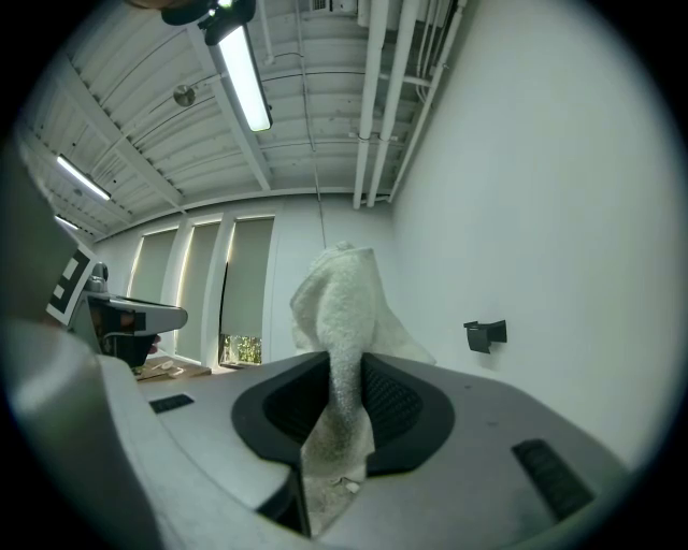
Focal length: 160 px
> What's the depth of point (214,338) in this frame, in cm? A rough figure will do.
172 centimeters
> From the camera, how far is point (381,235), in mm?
2010 millimeters
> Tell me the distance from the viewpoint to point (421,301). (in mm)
1335 millimeters
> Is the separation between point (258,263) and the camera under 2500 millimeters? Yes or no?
yes
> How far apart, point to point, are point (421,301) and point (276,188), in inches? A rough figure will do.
87 inches
